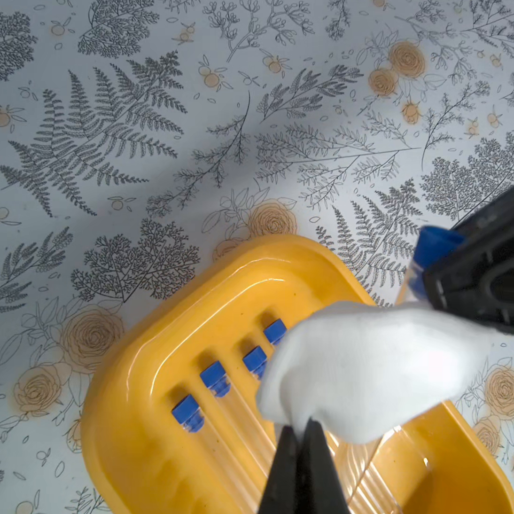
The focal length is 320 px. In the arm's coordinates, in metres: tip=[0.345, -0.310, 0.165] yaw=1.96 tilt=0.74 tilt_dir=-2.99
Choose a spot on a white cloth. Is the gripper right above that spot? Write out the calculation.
White cloth: at (372, 354)
Where the gripper would land: (257, 381)
Offset right in the image ≈ 0.018 m
Offset up in the image ≈ 0.023 m
Image right, in the arm's axes = (cos(yaw), sin(yaw)) = (cos(1.96), sin(1.96)) = (-0.379, 0.925)
Image up, in the arm's axes = (-sin(yaw), cos(yaw)) = (-0.925, -0.379)
Move = offset right × image right + offset up × image up = 0.018 × (-0.379, 0.925) + 0.023 × (-0.925, -0.379) = (-0.028, 0.008) m
Target = tip + move = (0.345, -0.310) + (-0.028, 0.008) = (0.317, -0.302) m
Length of the move = √((-0.028)² + 0.008²) = 0.029 m
Lined up (within 0.02 m)? 0.029 ≥ 0.02, so no
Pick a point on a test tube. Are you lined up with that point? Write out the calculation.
Test tube: at (231, 401)
Where the gripper would land: (257, 381)
Offset right in the image ≈ -0.017 m
Offset up in the image ≈ -0.012 m
Image right, in the arm's axes = (cos(yaw), sin(yaw)) = (cos(1.96), sin(1.96)) = (-0.379, 0.925)
Image up, in the arm's axes = (-sin(yaw), cos(yaw)) = (-0.925, -0.379)
Move = offset right × image right + offset up × image up = -0.017 × (-0.379, 0.925) + (-0.012) × (-0.925, -0.379) = (0.018, -0.011) m
Target = tip + move = (0.345, -0.310) + (0.018, -0.011) = (0.363, -0.321) m
Length of the move = √(0.018² + (-0.011)²) = 0.021 m
Lined up (within 0.02 m)? 0.021 ≥ 0.02, so no
